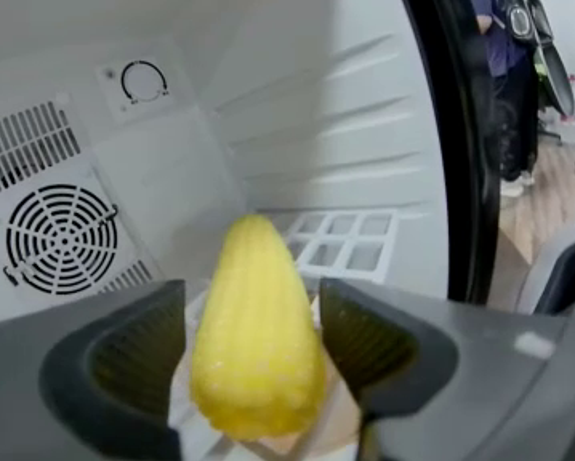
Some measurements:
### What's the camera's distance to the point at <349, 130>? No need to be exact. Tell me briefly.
The camera is 17 cm from the point at <349, 130>.

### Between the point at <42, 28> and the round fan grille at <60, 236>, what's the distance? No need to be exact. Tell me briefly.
roughly 16 cm

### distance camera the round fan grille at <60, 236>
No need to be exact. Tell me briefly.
Roughly 14 cm.

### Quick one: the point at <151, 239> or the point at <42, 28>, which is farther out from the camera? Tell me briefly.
That's the point at <151, 239>.

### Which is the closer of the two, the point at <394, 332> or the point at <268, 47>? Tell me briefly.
Should be the point at <394, 332>.

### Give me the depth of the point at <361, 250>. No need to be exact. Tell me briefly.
Looks like 19 cm.

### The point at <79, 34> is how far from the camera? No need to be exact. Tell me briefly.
Maybe 10 cm.

